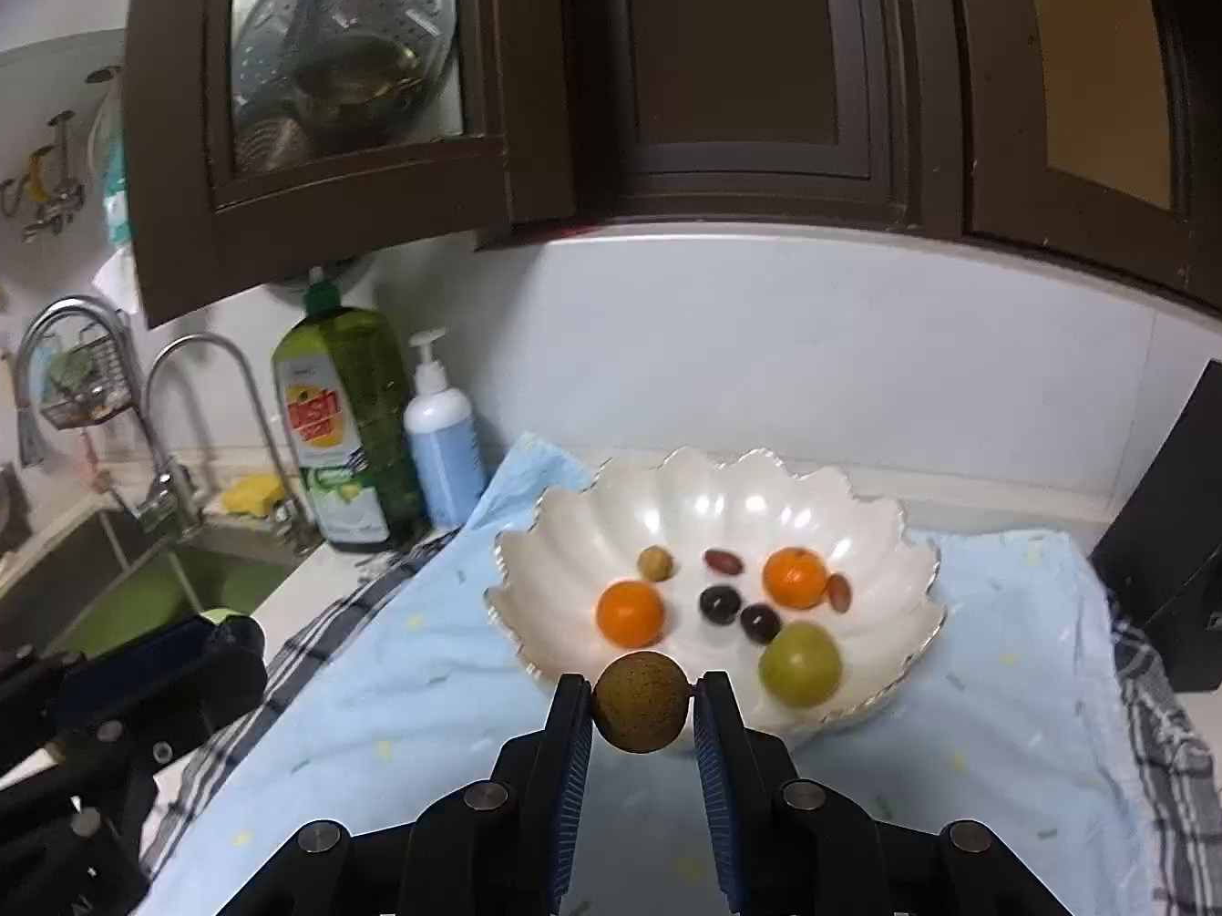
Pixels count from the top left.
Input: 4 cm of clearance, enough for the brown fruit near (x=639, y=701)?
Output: yes
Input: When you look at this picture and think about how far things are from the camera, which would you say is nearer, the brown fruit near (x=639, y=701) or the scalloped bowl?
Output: the brown fruit
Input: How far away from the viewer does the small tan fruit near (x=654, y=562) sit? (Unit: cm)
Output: around 41.2 cm
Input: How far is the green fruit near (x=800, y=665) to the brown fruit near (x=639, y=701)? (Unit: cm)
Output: around 19.9 cm
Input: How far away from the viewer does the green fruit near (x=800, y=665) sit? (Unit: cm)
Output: around 29.0 cm
